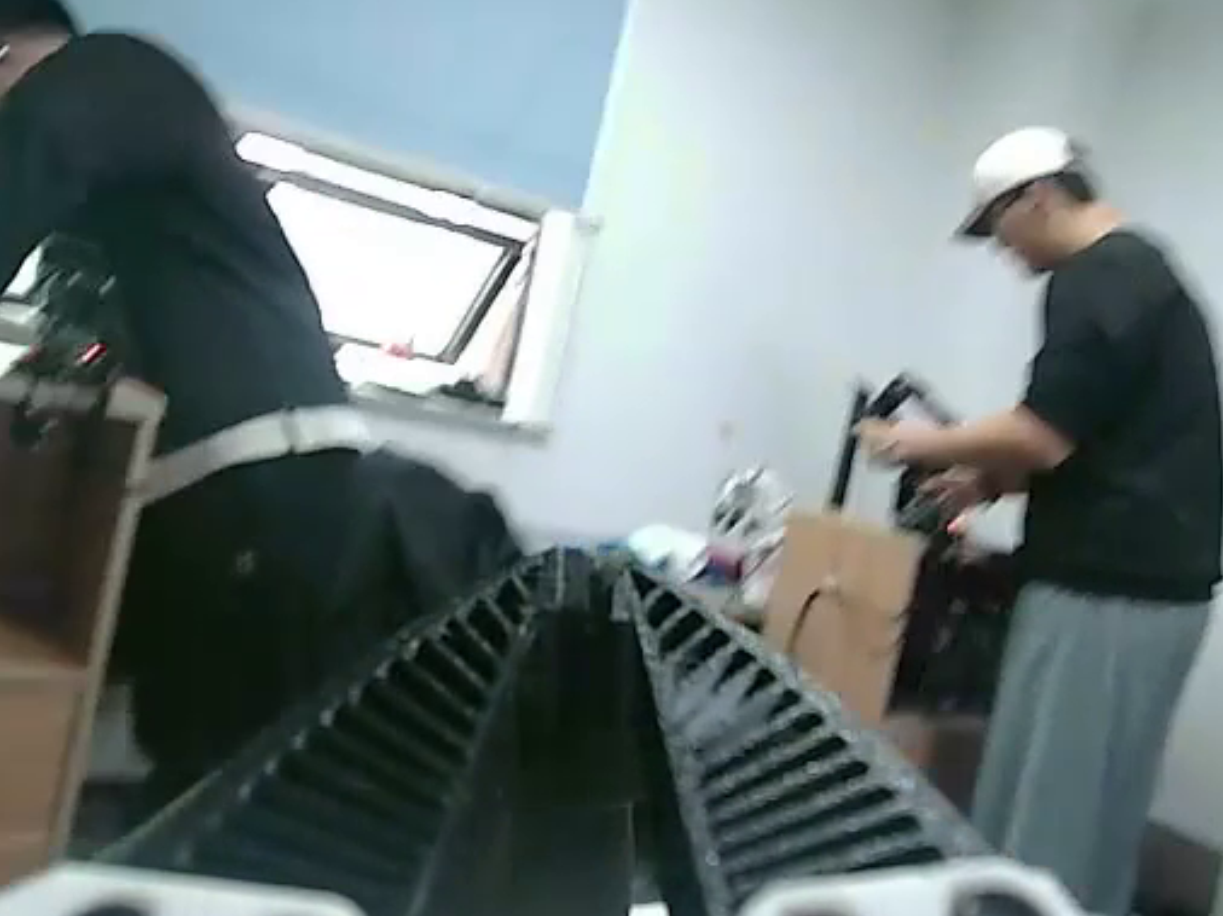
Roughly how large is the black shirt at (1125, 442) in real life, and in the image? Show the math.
Real size ≈ 62.6 cm
Edge pixels: (1120, 596), (1132, 234)
Apparent size = sqrt((1132 - 1120)^2 + (596 - 234)^2) = 362 px
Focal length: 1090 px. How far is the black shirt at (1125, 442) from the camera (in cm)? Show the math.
Depth = focal length * real size / apparent size = 1090 * 62.6 / 362 = 188.5 cm
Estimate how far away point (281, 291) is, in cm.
146.3
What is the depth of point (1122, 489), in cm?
188.4
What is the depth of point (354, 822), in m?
0.09
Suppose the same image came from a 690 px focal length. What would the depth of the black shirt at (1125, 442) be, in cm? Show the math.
Depth = focal length * real size / apparent size = 690 * 62.6 / 362 = 119.3 cm
